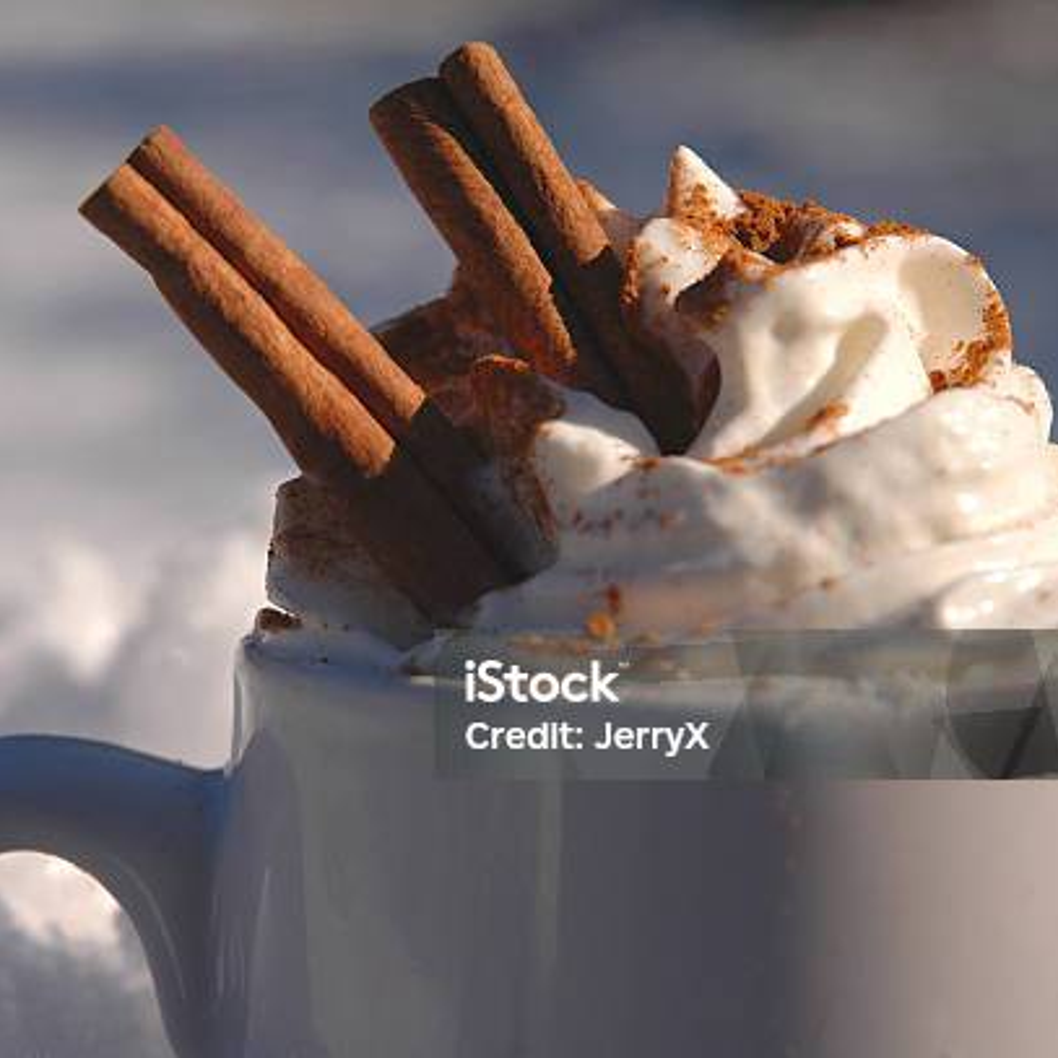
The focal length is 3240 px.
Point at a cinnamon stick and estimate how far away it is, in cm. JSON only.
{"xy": [300, 399], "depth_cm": 30.3}
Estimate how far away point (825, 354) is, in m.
0.298
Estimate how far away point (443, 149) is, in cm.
32.4
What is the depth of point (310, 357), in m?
0.310
